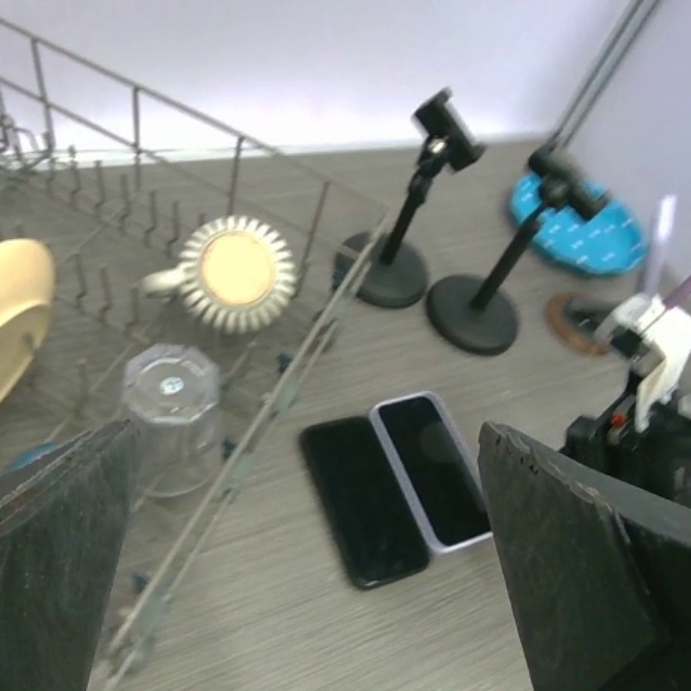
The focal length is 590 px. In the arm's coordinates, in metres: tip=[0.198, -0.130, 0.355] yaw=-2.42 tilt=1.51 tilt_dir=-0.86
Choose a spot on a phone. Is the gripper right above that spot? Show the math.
Phone: pixel (375, 531)
Spot straight below the gripper: (212, 659)
Gap right in the image ~ 0.125 m
Gap up in the image ~ 0.099 m
Image right, in the arm's axes = (cos(yaw), sin(yaw)) = (cos(-2.42), sin(-2.42)) = (-0.751, -0.661)
Image up, in the arm's axes = (-sin(yaw), cos(yaw)) = (0.661, -0.751)
Move = gap right * image right + gap up * image up = 0.125 * (-0.751, -0.661) + 0.099 * (0.661, -0.751) = (-0.028, -0.157) m
Goal = tip + move = (0.198, -0.130) + (-0.028, -0.157) = (0.170, -0.287) m
Length of the move = sqrt((-0.028)**2 + (-0.157)**2) = 0.159 m
Lined up (within 0.02 m)? 0.159 >= 0.02, so no
